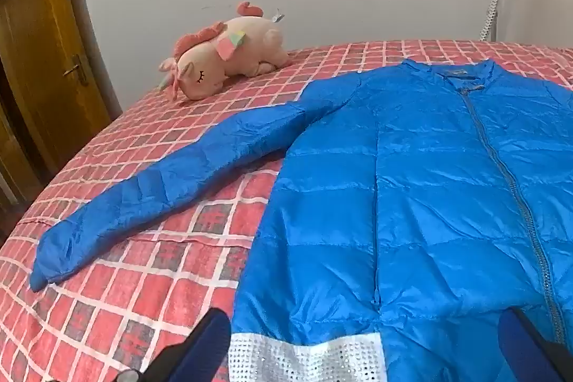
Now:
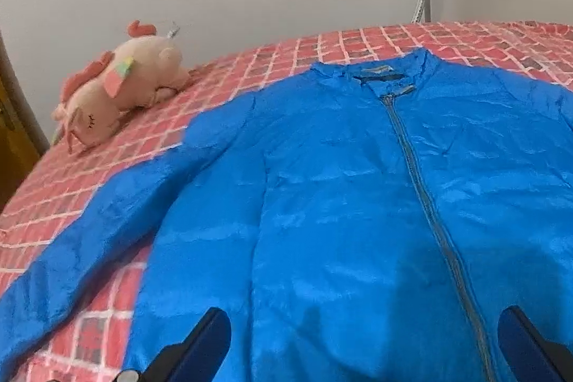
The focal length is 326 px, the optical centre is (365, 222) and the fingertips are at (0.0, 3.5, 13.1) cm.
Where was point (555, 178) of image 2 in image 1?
out of view
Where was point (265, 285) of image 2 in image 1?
[386, 176]
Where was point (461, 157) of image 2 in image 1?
[516, 131]
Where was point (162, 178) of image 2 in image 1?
[297, 112]
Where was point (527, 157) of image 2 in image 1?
[562, 138]
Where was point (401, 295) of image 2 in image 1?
[477, 189]
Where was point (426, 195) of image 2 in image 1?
[490, 147]
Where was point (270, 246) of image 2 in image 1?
[386, 159]
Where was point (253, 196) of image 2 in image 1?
[369, 134]
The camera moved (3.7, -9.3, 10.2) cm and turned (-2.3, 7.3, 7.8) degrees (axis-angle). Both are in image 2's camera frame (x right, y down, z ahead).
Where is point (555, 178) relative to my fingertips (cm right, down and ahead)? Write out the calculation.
Same point in image 1: out of view, so can't triangulate
Depth by eye ≈ 23.5 cm
Right of the camera ≈ 15.7 cm
Down from the camera ≈ -3.6 cm
From the fingertips = (right, down, depth) − fingertips = (15.7, -3.6, 23.5) − (0.0, 3.5, 13.1) = (15.7, -7.1, 10.4) cm
Would closing now pinch that exact spot? no
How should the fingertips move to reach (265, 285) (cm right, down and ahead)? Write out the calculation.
Same point in image 1: (386, 176)
Lens distortion: small
With the camera's turn undone = (386, 176) rotated by (2.3, -7.3, -7.8) degrees = (337, 163)
Parallax in y = 163 − 285 = -122 px
Pixels from centre = 163 − 222 = -59 px
Depth = (focal length × move down − pixels from centre × move ahead) ÷ parallax = (326 × (-9.3) − (-59) × 10.2) ÷ (-122) = (-3031.8 − (-601.8)) ÷ (-122) = -2430 ÷ (-122) = 19.9 cm
Right of the camera ≈ -6.4 cm
Down from the camera ≈ 4.1 cm
From the fingertips = (right, down, depth) − fingertips = (-6.4, 4.1, 19.9) − (0.0, 3.5, 13.1) = (-6.4, 0.6, 6.8) cm
Would closing now pinch that exact spot? no
